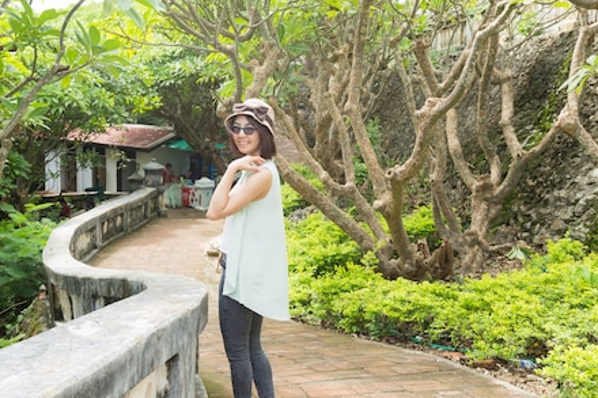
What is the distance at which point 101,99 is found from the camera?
11.8 meters

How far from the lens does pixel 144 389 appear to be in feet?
7.51

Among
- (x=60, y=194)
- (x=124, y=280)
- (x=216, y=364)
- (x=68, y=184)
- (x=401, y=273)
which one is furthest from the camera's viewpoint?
(x=68, y=184)

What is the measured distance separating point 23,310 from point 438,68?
9774 mm

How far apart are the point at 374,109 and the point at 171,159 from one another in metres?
11.9

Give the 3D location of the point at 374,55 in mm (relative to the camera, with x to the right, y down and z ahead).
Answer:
(1374, -2650, 11665)

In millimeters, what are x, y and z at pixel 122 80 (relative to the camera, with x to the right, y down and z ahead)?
(-3986, -2676, 13861)

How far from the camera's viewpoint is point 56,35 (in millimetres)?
3391

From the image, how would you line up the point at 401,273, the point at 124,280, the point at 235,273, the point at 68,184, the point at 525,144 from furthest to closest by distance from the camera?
the point at 68,184
the point at 525,144
the point at 401,273
the point at 124,280
the point at 235,273

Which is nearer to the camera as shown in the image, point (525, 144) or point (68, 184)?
point (525, 144)

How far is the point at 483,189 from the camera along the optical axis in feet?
26.6

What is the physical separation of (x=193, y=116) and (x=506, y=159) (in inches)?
507

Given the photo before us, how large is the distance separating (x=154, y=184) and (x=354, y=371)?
46.8 ft

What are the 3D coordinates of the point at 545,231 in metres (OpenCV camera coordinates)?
(3.40, 0.46, 8.87)

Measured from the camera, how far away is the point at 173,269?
33.4ft

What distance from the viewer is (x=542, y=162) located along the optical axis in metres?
9.26

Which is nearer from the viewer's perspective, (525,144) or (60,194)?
(525,144)

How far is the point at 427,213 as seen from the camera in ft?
34.6

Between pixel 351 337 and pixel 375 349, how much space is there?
0.71 metres

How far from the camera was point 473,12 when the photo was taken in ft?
28.4

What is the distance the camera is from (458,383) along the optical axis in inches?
170

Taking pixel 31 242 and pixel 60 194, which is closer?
pixel 31 242

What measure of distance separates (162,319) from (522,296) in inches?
168
